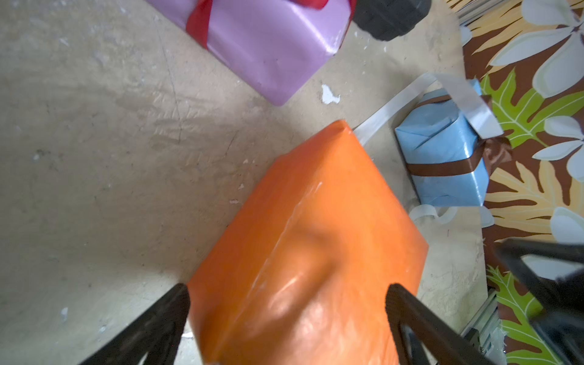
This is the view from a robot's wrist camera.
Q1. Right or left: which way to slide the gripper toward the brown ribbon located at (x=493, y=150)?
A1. right

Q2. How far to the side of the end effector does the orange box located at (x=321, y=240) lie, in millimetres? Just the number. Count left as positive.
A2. -16

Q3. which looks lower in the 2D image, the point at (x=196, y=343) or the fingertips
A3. the point at (x=196, y=343)

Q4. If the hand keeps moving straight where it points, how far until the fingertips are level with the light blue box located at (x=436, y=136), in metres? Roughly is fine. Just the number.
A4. 0.20

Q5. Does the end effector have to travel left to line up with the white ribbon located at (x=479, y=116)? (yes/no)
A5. no

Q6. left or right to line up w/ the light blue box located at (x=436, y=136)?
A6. right

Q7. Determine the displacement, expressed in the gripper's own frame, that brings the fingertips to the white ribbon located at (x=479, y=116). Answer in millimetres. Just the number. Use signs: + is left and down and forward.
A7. [-226, -42, 189]

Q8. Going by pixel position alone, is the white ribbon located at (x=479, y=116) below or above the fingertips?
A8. above

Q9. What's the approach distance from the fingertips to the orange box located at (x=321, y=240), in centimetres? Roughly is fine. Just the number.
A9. 2

